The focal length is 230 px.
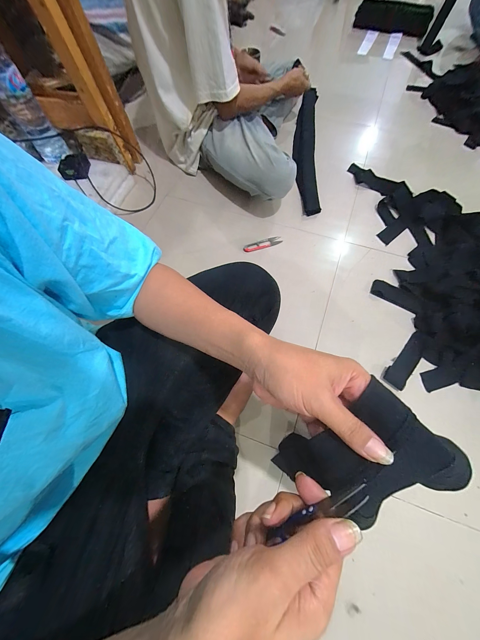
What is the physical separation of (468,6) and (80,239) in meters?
1.981

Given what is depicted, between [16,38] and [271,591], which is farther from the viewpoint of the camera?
[16,38]

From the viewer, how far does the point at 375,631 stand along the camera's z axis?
37.9cm

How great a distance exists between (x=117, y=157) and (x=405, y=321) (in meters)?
0.971

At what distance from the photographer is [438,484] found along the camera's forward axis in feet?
0.878

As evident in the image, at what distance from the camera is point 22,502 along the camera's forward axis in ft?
0.809

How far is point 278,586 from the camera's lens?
13.8 centimetres

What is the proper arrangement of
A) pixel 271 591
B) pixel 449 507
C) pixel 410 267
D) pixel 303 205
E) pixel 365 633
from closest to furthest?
pixel 271 591 → pixel 365 633 → pixel 449 507 → pixel 410 267 → pixel 303 205

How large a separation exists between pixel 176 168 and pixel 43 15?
393mm

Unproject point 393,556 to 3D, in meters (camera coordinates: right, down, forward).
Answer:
(0.284, 0.434, 0.417)

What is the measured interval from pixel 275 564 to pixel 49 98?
3.594 ft

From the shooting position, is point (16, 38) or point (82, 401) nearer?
point (82, 401)

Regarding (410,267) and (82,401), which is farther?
(410,267)

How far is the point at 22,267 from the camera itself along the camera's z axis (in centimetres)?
19.8

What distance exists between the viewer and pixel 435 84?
3.233 ft

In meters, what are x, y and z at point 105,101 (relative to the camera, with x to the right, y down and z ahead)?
(-0.366, -0.601, 0.662)

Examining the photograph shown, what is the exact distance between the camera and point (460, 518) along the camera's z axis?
1.393ft

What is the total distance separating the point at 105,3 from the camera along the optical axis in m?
0.748

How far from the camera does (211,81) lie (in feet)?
1.899

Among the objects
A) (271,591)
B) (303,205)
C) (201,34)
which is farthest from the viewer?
(303,205)

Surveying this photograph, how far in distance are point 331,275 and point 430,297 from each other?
0.249m

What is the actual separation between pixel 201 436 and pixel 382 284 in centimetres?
59.4

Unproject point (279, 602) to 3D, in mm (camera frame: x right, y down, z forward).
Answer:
(24, 166, 136)
